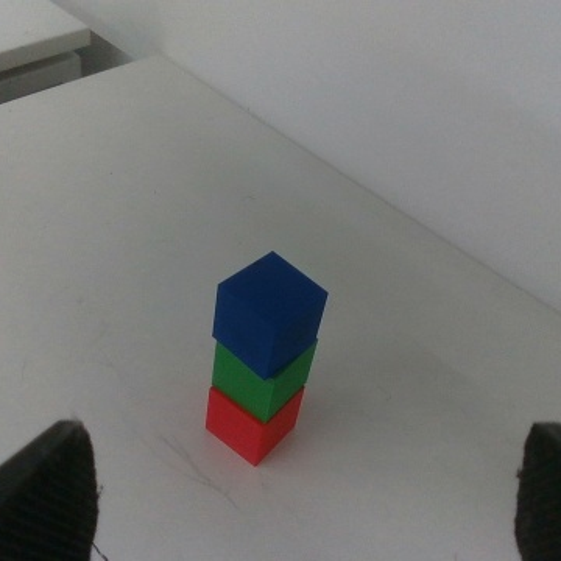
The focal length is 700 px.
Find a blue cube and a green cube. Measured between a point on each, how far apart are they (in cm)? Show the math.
Blue cube: pixel (268, 301), depth: about 42.6 cm
Green cube: pixel (259, 395), depth: about 47.4 cm
Offset in the image plane: about 6.5 cm
Depth offset = 47.4 - 42.6 = 4.8 cm
Straight-line distance = sqrt(offset in the image plane^2 + depth offset^2) = sqrt(6.5^2 + 4.8^2) = 8.1 cm
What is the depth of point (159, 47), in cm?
93.4
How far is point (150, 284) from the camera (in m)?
0.623
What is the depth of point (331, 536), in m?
0.502
